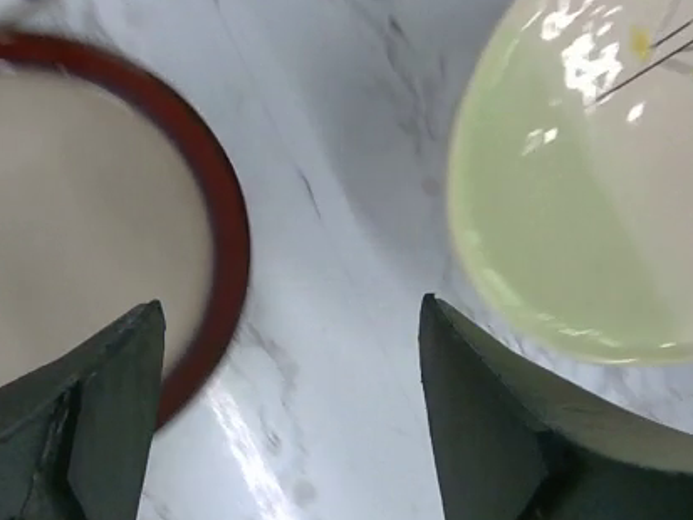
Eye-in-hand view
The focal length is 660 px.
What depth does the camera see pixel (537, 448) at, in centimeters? 8.0 centimeters
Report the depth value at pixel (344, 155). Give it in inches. 15.2 inches
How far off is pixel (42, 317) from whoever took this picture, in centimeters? 29.4 centimeters
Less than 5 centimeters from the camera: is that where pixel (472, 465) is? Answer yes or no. No
